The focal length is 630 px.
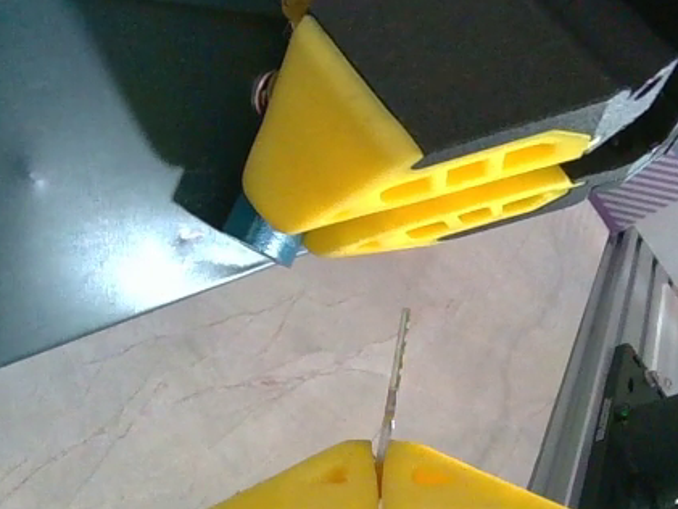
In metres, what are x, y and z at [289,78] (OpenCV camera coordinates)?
(-0.009, -0.033, 0.117)

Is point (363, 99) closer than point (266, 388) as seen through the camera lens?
Yes

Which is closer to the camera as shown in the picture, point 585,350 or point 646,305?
point 585,350

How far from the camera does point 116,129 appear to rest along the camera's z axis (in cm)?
11.5

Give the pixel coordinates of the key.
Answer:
(395, 377)

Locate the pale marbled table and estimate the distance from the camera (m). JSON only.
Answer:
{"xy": [111, 464], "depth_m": 0.202}

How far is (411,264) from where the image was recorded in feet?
1.172

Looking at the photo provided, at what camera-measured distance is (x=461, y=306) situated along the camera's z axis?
37.4cm

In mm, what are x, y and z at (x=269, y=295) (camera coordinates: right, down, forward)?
(-30, 18, 276)

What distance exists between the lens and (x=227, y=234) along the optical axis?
13.8cm

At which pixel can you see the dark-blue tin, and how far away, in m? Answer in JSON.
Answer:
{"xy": [33, 176], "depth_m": 0.106}

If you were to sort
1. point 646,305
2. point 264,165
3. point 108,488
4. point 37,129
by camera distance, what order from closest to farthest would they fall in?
point 37,129 < point 264,165 < point 108,488 < point 646,305

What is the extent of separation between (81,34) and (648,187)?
0.656m

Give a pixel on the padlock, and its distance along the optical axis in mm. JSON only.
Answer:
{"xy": [266, 227], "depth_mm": 135}

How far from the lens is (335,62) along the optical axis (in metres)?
0.112

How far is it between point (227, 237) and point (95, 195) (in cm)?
3.2

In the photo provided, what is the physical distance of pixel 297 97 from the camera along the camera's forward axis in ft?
0.384

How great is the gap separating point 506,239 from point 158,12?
14.62 inches

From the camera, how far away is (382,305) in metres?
0.325

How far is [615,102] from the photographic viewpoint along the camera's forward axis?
0.334 ft

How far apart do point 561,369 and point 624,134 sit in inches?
12.67
